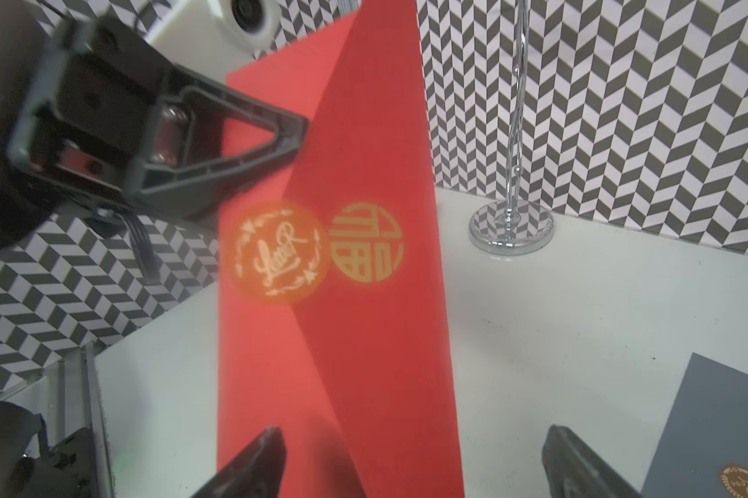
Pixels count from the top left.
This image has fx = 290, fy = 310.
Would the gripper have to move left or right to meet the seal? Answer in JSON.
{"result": "left"}
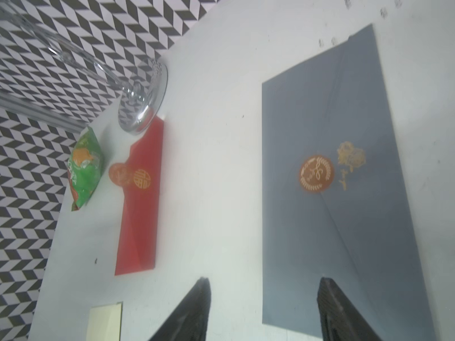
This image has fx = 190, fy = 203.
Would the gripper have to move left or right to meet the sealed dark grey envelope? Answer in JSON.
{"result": "right"}
